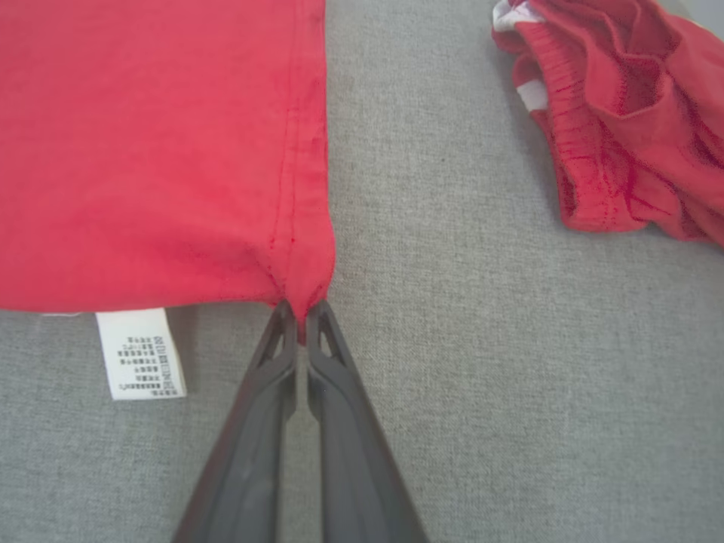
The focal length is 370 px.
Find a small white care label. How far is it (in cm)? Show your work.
Location: (140, 354)
Edges: (133, 311), (149, 399)
Size in pixels = √((149 - 133)² + (399 - 311)²) = 89 px
Actual size ≈ 3.0 cm
Distance = focal length × actual size / size in pixels = 370 × 3.0 / 89 = 12.5 cm
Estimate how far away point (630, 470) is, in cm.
13.3
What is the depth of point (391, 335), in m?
0.142
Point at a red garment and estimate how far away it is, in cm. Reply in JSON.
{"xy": [58, 150], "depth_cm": 15.7}
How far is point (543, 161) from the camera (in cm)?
17.2
